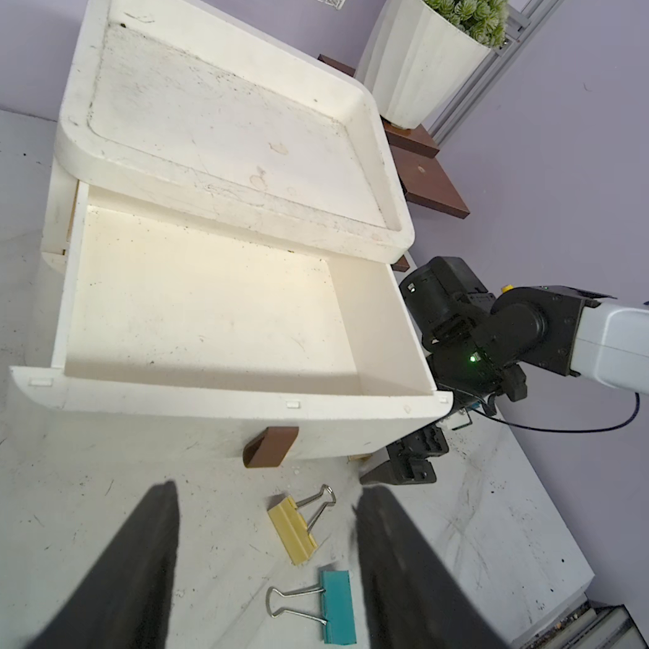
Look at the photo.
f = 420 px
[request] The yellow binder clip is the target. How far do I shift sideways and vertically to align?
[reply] right by 0.6 inches, then down by 11.9 inches
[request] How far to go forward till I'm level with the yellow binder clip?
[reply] 7.7 inches
